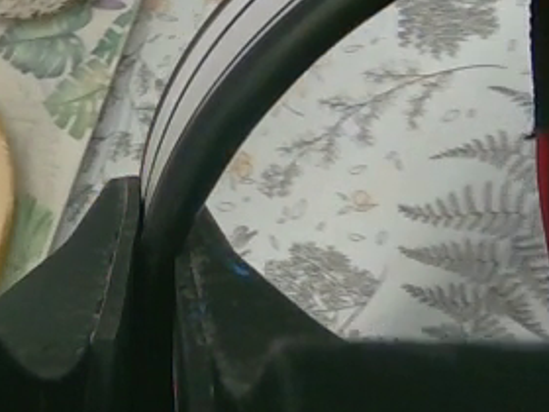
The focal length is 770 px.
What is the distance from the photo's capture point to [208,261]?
10.5 cm

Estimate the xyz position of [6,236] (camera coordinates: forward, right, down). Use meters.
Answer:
(0.414, -0.148, 0.017)

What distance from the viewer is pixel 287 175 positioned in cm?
40.5

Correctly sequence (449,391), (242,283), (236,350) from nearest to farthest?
(449,391) → (236,350) → (242,283)

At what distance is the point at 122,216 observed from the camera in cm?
12.2

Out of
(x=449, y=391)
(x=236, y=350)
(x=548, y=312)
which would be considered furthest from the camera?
(x=548, y=312)

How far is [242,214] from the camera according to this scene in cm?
41.1

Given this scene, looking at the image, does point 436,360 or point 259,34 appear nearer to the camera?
point 436,360

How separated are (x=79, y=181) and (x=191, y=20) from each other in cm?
11.3

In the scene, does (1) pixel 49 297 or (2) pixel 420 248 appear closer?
(1) pixel 49 297

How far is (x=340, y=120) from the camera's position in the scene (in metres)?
0.399

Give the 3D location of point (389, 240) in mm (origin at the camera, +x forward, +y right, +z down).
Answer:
(390, 54, 16)

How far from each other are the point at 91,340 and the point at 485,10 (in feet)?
1.130

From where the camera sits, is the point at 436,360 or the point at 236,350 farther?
the point at 236,350

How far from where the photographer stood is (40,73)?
44.3cm

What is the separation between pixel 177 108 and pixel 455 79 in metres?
0.288

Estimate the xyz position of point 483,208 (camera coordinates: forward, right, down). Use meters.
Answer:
(0.378, 0.096, 0.000)

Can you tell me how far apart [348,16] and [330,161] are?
0.299 m

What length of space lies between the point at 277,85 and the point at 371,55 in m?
0.303

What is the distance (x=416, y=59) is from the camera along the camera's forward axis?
1.279ft

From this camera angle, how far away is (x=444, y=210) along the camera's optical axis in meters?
0.383

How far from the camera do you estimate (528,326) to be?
1.210ft

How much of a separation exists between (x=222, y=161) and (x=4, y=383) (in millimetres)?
70
